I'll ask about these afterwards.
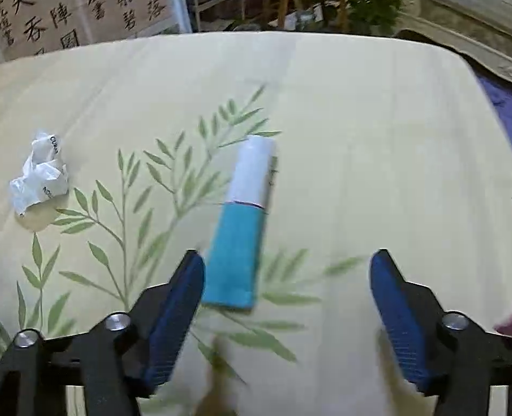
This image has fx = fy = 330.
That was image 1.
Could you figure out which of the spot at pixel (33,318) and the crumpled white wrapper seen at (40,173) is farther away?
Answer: crumpled white wrapper seen at (40,173)
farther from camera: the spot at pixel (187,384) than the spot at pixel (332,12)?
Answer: No.
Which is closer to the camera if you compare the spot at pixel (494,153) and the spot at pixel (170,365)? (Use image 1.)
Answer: spot at pixel (170,365)
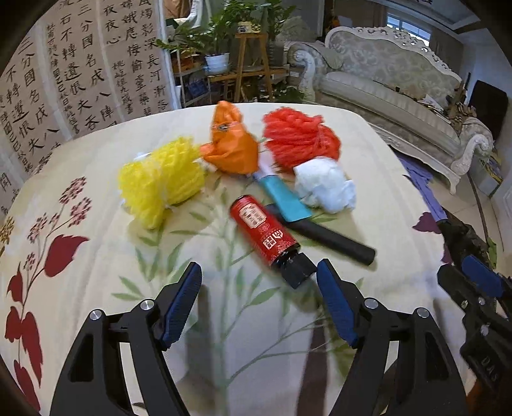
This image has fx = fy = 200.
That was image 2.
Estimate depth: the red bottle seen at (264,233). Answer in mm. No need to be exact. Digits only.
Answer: 123
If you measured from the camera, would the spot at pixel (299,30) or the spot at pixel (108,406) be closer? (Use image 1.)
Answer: spot at pixel (108,406)
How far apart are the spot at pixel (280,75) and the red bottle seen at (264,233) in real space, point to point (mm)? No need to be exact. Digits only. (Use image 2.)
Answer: 2694
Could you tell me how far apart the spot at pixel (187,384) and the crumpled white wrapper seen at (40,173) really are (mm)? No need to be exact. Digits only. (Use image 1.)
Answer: 146
